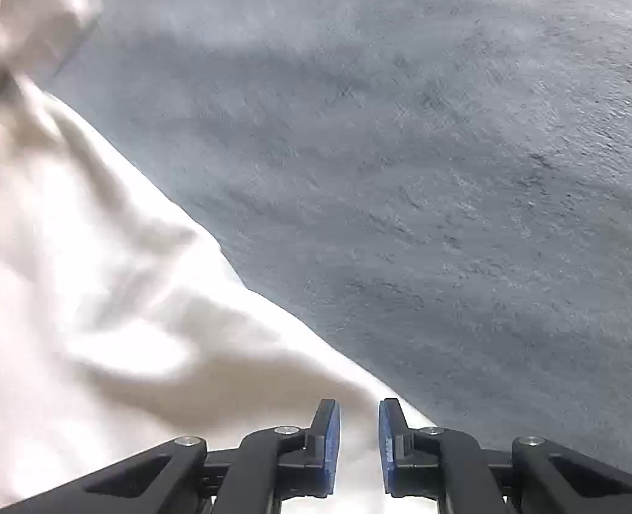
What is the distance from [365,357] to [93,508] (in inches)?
4.71

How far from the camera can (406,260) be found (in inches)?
6.91

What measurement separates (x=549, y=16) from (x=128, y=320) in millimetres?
266

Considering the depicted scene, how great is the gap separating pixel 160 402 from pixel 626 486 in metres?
0.175

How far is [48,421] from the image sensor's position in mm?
194

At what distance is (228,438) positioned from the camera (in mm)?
173

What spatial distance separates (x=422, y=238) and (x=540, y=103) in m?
0.089

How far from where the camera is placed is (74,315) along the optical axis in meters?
0.208

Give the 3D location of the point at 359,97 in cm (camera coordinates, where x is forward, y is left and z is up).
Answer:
(20.9, -1.9, 7.6)

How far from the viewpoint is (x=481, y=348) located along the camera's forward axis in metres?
0.157

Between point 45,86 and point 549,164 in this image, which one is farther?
point 45,86

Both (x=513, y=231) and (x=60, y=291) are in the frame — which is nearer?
(x=513, y=231)

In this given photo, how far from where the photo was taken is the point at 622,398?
13.5 centimetres

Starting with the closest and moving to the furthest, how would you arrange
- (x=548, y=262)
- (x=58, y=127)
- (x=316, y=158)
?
(x=548, y=262)
(x=316, y=158)
(x=58, y=127)

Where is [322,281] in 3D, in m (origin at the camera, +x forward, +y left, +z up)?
(0.181, -0.002, -0.010)

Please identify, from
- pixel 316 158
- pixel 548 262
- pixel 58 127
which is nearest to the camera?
pixel 548 262

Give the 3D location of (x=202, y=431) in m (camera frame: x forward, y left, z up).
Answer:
(0.177, 0.049, -0.071)

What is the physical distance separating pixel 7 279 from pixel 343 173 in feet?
0.674

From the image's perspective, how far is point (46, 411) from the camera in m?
0.196

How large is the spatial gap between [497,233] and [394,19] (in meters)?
0.135

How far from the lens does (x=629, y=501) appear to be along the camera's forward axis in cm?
5.3

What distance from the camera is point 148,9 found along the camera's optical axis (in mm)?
287

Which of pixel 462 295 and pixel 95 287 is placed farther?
pixel 95 287
